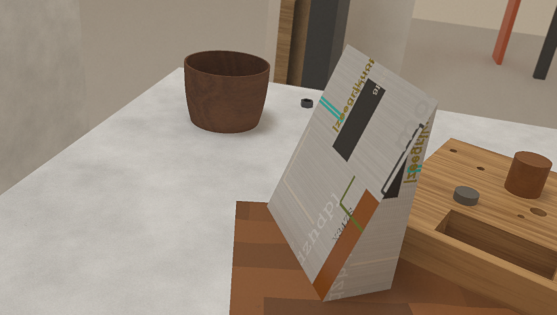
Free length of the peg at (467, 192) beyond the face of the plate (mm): 6 mm
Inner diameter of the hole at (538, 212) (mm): 11 mm
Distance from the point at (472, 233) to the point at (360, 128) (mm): 117 mm
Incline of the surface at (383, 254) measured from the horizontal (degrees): 90°
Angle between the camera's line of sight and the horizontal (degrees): 28°
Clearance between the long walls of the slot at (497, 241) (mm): 33 mm
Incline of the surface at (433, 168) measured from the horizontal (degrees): 0°
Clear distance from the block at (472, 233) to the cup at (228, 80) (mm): 163 mm
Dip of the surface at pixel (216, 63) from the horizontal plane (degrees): 88°
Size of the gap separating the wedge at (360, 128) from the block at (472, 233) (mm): 7 mm
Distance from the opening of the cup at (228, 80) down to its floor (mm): 53 mm
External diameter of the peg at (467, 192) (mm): 17 mm
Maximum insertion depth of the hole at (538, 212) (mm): 5 mm
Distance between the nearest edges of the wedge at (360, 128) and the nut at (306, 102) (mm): 187 mm
